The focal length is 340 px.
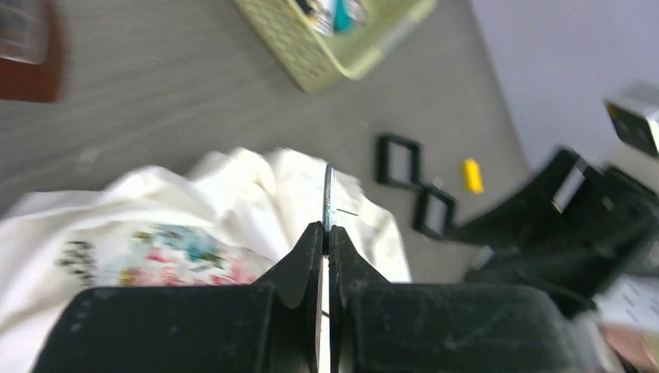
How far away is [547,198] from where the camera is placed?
0.27 m

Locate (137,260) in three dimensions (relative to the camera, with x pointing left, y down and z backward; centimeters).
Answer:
(15.1, 5.8, -26.2)

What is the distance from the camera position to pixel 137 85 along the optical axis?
0.999ft

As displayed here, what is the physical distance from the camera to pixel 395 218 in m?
0.47

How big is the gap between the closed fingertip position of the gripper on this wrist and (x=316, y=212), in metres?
0.16

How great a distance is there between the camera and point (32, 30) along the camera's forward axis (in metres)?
0.22

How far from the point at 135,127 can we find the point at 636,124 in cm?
38.7

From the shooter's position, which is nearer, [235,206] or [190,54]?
[235,206]

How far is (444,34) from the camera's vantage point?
1.880 feet

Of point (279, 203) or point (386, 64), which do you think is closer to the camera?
point (279, 203)

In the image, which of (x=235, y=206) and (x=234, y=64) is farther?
(x=234, y=64)

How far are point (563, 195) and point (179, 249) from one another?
0.33 meters

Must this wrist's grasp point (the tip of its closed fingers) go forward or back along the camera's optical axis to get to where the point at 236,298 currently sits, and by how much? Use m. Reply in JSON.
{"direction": "back", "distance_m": 0.117}

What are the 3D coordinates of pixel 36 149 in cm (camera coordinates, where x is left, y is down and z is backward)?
(23.0, -3.0, -26.1)

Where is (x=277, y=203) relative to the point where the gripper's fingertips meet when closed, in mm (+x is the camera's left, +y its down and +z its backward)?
(43, -4, -151)

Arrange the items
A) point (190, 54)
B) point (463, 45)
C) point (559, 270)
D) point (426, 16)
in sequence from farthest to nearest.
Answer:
1. point (463, 45)
2. point (426, 16)
3. point (190, 54)
4. point (559, 270)

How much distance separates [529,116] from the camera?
67.3 cm

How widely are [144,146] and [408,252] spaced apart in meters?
0.35

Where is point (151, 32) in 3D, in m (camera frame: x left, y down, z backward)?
(0.168, -0.147, -0.315)

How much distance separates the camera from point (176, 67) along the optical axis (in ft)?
1.07

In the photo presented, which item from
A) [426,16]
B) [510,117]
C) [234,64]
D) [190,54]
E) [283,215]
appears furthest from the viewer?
[510,117]

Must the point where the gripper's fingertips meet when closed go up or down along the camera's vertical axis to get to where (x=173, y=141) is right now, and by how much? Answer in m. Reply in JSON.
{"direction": "up", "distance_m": 0.062}

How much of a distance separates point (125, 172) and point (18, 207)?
0.07 m

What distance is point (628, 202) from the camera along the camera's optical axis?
0.22 meters

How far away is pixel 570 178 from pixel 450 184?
11.00 inches

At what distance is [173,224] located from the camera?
260mm
